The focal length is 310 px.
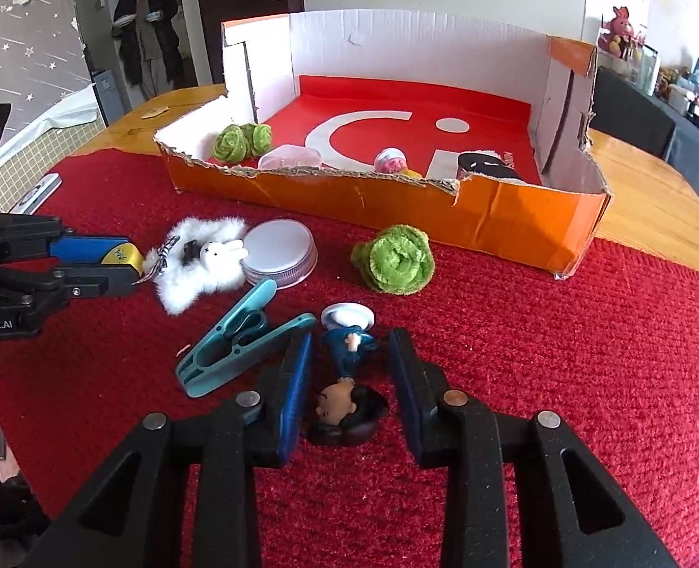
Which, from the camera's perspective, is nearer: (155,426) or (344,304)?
(155,426)

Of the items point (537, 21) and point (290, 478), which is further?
point (537, 21)

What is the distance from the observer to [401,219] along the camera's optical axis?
14.8 cm

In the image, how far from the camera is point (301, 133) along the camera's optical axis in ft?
0.828

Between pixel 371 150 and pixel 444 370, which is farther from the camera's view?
pixel 371 150

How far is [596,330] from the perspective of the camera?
4.71 inches

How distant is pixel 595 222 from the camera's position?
0.110m

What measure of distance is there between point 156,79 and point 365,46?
243.0 cm

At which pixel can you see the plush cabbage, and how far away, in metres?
(394, 260), 0.120 metres

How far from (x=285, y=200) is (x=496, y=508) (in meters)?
0.166

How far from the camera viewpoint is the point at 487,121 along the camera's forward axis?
10.11 inches

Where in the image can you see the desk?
(656,199)

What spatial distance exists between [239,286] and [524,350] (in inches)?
5.33

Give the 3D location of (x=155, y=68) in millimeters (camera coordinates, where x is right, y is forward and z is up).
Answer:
(-1473, 1601, 1578)

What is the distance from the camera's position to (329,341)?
0.114 m

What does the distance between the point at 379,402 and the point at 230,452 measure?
0.182 feet

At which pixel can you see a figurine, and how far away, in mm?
(348, 377), 106 mm

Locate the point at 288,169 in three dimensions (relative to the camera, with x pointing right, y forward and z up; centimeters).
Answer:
(-2.7, 13.0, 5.0)

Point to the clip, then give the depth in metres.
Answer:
(234, 342), 0.116 metres

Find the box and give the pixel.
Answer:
[504,220]

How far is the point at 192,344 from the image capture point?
128 mm

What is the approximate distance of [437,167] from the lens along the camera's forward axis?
205 mm
